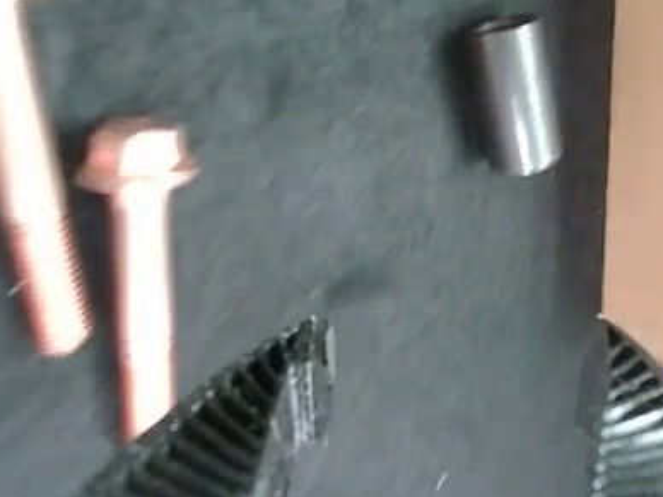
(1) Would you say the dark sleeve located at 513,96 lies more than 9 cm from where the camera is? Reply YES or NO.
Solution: YES
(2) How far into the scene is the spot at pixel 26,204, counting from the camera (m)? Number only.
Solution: 0.16
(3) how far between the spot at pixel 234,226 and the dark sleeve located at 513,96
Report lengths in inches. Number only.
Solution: 3
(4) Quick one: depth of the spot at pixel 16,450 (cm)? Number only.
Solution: 18
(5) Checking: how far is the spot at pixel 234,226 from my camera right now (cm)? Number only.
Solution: 19
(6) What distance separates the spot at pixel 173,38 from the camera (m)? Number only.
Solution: 0.18
